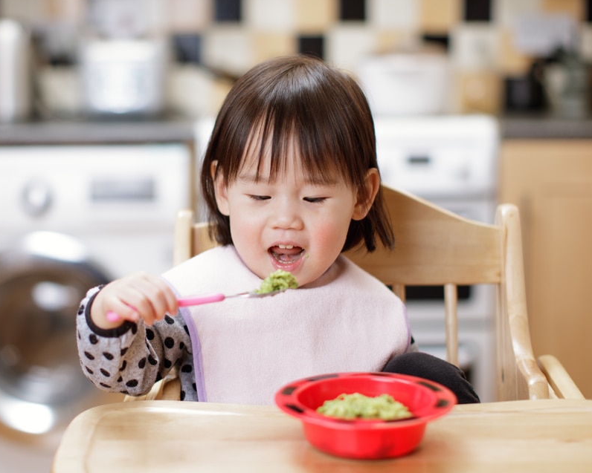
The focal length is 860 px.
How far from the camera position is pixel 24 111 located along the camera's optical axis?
248cm

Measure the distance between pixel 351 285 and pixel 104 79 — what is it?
1.51 m

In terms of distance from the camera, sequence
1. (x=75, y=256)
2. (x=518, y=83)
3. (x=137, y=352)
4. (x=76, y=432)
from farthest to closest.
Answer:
(x=518, y=83) → (x=75, y=256) → (x=137, y=352) → (x=76, y=432)

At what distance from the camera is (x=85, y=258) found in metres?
2.06

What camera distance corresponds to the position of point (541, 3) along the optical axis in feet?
8.89

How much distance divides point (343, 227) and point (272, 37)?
71.6 inches

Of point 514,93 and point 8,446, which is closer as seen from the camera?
point 8,446

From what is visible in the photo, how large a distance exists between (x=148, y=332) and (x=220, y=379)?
11 cm

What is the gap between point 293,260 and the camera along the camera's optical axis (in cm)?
106

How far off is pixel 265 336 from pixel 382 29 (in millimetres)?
1854

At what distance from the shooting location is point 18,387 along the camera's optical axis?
2.15 metres

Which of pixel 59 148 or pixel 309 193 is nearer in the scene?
pixel 309 193

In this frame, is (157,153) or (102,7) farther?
(102,7)

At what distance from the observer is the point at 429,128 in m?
2.12

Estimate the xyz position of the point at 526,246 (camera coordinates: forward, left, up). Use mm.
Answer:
(2109, -568, -26)

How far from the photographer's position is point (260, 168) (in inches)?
39.6

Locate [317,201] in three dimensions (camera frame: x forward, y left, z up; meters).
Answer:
(1.03, -0.03, 0.04)

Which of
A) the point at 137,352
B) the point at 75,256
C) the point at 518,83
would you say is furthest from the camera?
the point at 518,83

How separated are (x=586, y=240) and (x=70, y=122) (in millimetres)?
1399

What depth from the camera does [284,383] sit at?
1071 mm

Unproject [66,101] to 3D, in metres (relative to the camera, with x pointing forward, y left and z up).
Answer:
(2.74, 0.73, 0.43)

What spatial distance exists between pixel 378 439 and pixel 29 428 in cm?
158

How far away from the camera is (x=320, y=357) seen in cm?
110
